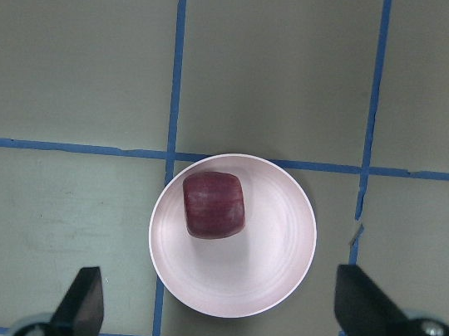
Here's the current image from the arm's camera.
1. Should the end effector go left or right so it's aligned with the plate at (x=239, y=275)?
right
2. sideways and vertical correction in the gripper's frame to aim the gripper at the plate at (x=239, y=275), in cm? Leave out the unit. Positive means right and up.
[4.2, -13.9]
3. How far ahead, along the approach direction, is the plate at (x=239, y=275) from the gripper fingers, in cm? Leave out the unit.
29.8
